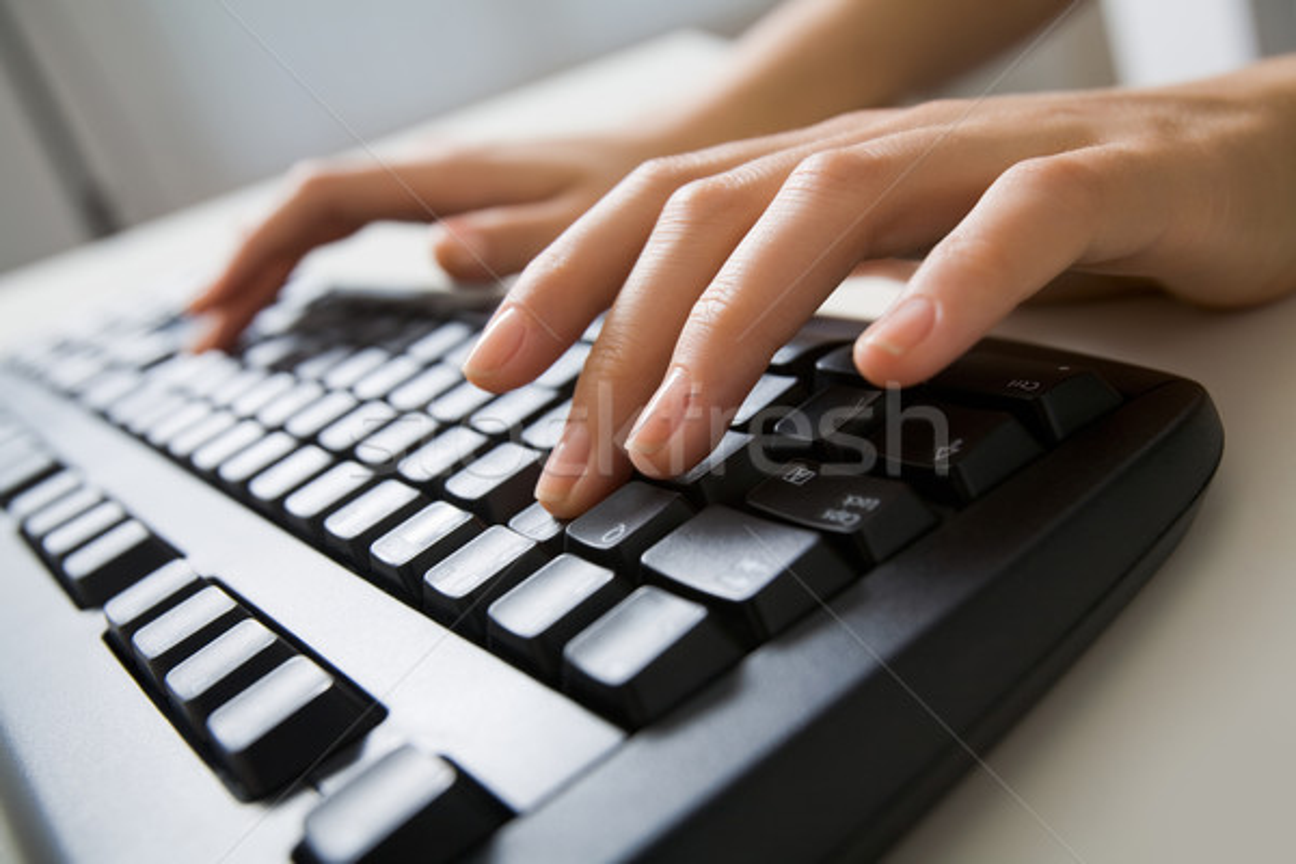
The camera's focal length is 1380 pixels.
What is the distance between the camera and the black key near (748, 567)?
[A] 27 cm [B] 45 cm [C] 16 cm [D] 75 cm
C
